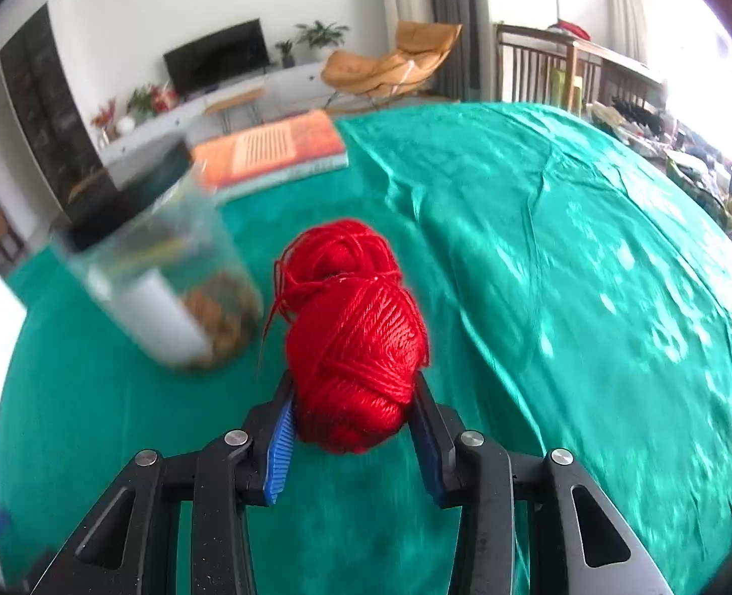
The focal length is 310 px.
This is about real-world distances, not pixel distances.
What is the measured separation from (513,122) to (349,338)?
44.1cm

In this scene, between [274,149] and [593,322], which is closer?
[593,322]

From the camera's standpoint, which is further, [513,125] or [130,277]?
[513,125]

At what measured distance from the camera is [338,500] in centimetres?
11.3

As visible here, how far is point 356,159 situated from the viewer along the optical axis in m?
0.306

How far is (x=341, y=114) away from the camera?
191.2 centimetres

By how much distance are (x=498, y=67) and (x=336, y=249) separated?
2.387m

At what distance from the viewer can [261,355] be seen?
166 mm

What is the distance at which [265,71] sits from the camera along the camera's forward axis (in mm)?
1980

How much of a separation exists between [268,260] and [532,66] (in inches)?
86.41

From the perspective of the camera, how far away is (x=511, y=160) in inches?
11.18

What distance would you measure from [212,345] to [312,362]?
85mm

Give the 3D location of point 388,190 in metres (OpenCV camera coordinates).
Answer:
(0.020, -0.092, 0.257)

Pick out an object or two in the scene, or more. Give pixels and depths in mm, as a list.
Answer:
- orange book [269, 150]: 307 mm
- green tablecloth [556, 268]: 182 mm

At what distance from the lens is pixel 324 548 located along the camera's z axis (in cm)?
9.8

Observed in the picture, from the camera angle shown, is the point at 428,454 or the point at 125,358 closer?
the point at 428,454

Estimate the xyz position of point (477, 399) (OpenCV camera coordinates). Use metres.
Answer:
(0.053, 0.048, 0.135)

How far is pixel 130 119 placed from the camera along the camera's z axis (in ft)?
5.913
